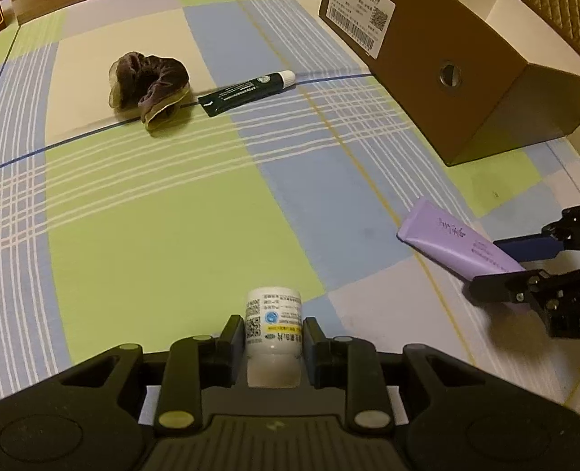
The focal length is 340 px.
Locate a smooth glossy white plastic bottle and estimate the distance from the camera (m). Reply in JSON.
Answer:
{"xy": [274, 339], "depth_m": 0.138}

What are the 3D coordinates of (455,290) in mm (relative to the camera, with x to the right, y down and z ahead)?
(112, 36, 204)

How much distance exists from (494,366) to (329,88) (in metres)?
0.257

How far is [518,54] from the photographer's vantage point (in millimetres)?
156

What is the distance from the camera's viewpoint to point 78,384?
2.71 inches

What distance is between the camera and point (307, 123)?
0.820 ft

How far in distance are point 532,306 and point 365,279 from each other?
103mm

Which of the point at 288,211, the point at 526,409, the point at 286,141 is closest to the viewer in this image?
the point at 526,409

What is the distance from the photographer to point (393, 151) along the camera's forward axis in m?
0.253

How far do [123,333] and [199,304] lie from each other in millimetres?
45

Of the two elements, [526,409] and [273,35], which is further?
[273,35]

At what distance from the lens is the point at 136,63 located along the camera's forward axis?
0.201 m

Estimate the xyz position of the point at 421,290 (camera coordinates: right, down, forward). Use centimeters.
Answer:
(8.4, 3.4, 20.0)

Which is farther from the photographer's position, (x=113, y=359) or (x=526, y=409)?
(x=113, y=359)

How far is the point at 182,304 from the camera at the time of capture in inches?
6.72

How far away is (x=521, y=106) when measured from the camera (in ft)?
0.671

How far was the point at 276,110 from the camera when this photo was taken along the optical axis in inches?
9.89

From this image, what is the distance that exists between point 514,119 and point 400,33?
0.122 meters
